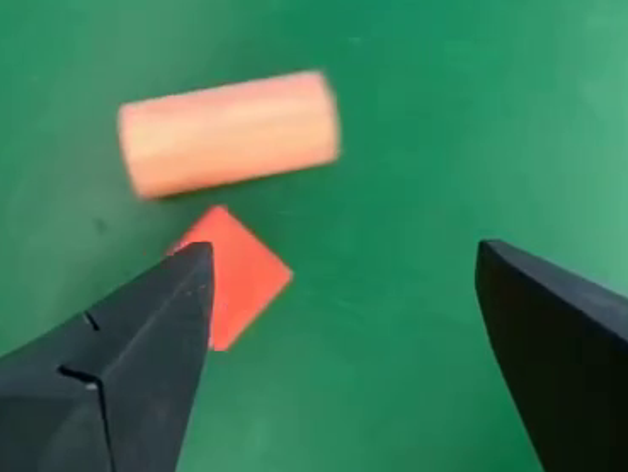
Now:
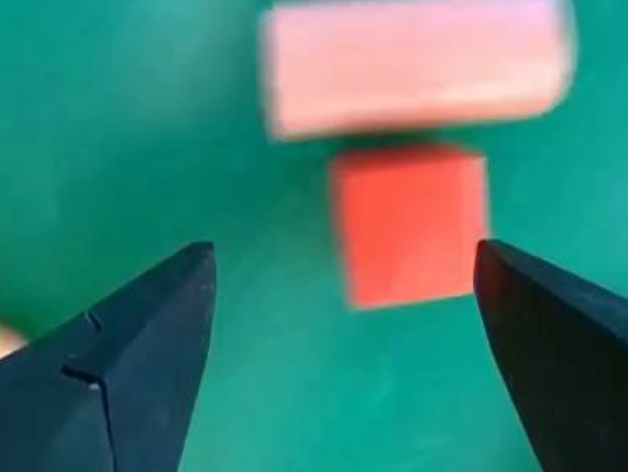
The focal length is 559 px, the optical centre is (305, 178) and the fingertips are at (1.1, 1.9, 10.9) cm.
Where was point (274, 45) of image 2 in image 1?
[128, 124]
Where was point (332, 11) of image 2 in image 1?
[164, 101]
